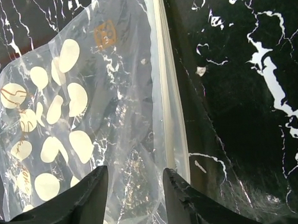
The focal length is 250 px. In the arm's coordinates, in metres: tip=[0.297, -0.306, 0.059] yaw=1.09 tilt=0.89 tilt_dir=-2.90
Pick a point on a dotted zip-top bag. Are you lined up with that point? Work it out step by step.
Dotted zip-top bag: at (61, 134)
Where the gripper would land if lowered straight down: (168, 161)
Offset right in the picture ~ -0.127 m
Offset up in the picture ~ 0.001 m
Picture right, in the arm's axes = (cos(yaw), sin(yaw)) = (cos(1.09), sin(1.09)) = (0.462, 0.887)
Picture up, in the arm's axes = (-sin(yaw), cos(yaw)) = (-0.887, 0.462)
Move = offset right * picture right + offset up * picture up = -0.127 * (0.462, 0.887) + 0.001 * (-0.887, 0.462) = (-0.060, -0.112) m
Target = tip + move = (0.297, -0.306) + (-0.060, -0.112) = (0.237, -0.418) m
Distance to move = sqrt((-0.060)**2 + (-0.112)**2) = 0.127 m
Lined up (within 0.02 m)? 0.127 >= 0.02, so no
